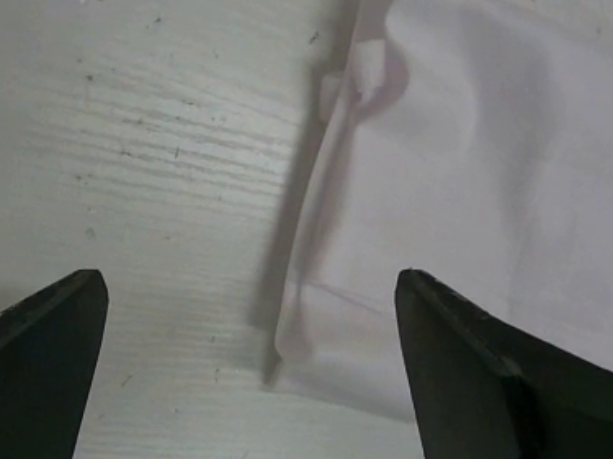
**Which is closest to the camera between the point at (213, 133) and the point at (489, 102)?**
It looks like the point at (213, 133) is nearer.

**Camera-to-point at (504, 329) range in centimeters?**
Maybe 10.5cm.

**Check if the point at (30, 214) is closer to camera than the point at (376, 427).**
Yep.

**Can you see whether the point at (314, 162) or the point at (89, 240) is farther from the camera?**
The point at (314, 162) is the more distant one.

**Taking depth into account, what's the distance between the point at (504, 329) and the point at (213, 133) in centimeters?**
12.5cm or so.

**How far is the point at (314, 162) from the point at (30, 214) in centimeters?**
Looks like 9.5cm.

